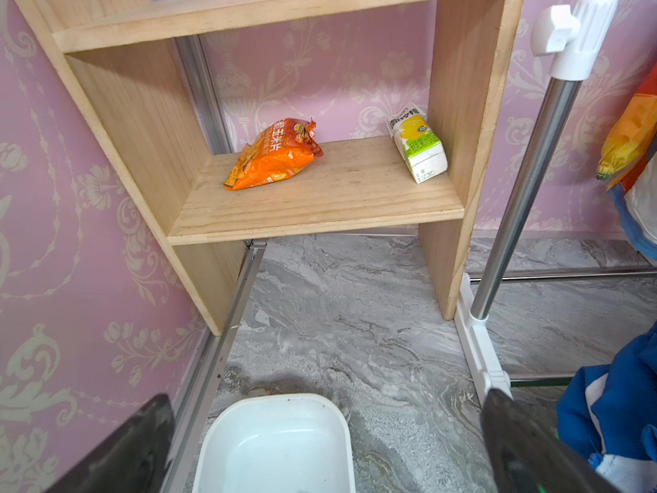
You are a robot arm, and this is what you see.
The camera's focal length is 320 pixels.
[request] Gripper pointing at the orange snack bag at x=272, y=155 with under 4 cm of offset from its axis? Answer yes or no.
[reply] no
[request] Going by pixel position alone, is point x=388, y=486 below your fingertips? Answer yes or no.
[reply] yes
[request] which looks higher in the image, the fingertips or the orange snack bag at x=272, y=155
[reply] the orange snack bag at x=272, y=155
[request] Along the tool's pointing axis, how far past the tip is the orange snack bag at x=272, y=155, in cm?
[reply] 35.7 cm
